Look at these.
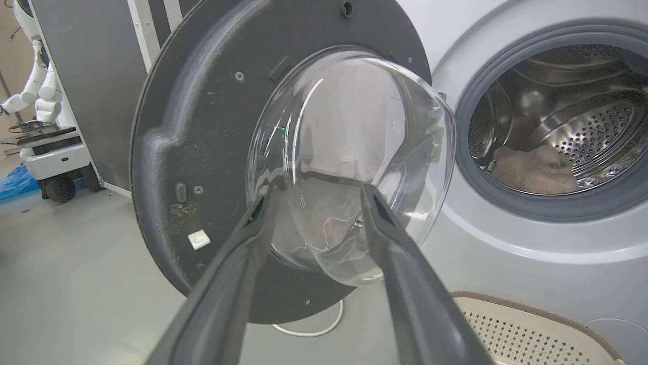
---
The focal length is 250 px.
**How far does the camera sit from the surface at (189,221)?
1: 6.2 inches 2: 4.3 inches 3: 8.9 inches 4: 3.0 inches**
3

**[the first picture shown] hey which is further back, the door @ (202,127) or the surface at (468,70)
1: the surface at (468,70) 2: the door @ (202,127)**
1

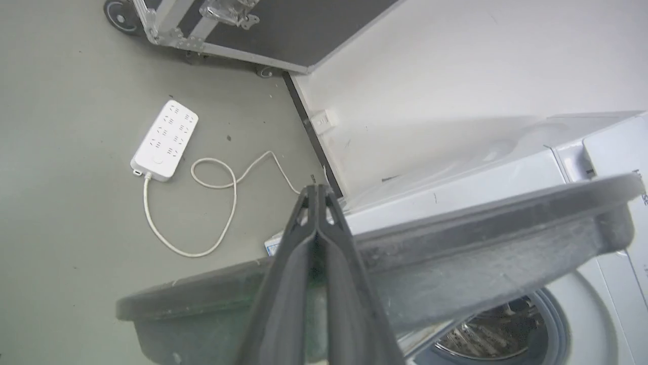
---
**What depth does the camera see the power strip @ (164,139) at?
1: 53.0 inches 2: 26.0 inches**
2

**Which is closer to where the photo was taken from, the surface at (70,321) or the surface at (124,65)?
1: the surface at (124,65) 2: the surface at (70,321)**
2

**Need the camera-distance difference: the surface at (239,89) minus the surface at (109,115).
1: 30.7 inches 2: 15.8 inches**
2

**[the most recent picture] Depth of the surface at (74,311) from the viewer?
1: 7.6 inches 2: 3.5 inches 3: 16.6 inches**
3

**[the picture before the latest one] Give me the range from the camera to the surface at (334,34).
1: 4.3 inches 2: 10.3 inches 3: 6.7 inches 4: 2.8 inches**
2

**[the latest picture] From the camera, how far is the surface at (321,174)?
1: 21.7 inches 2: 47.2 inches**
2

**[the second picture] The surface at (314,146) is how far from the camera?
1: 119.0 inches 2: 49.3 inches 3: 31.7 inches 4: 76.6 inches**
2

